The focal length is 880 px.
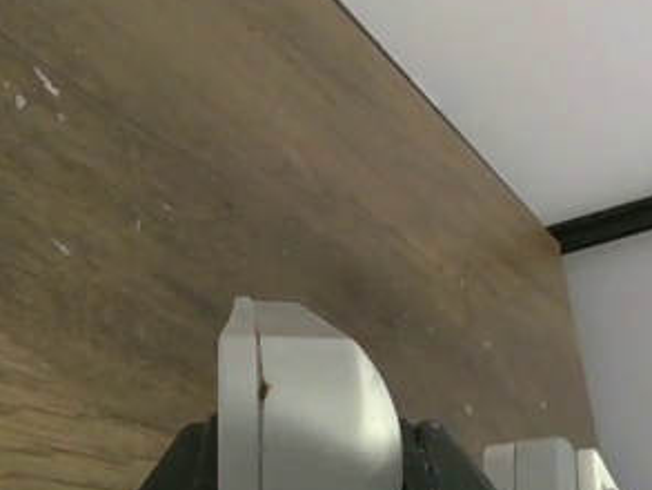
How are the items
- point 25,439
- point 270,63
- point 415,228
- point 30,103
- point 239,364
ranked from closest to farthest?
point 239,364, point 25,439, point 30,103, point 270,63, point 415,228

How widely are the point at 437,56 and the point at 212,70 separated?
34.4cm

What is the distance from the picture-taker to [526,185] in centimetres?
96.6

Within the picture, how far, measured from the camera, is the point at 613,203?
3.311 feet

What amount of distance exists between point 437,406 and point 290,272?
0.178 m

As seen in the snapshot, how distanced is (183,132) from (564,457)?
259 mm

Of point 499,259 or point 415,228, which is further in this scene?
point 499,259

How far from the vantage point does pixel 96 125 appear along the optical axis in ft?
1.235

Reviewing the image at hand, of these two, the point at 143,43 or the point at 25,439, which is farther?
the point at 143,43

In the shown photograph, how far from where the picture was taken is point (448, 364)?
2.096 ft

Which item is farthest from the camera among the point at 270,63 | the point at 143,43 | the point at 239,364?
the point at 270,63

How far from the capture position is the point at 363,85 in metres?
0.655

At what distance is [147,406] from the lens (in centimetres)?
35.8

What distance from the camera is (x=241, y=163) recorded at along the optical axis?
471 mm

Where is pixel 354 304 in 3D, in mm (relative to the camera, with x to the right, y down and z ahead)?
(17, 35, 540)

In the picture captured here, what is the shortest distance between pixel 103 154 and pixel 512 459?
219mm

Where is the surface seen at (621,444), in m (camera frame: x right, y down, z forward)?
(0.309, 0.206, 0.938)

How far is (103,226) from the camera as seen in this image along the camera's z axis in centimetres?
36.3

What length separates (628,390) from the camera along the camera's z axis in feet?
3.135

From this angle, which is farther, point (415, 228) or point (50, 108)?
point (415, 228)

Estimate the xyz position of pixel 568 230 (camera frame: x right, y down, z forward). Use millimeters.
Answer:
(285, -19, 1037)

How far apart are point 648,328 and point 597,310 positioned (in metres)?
0.061

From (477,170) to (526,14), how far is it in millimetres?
168
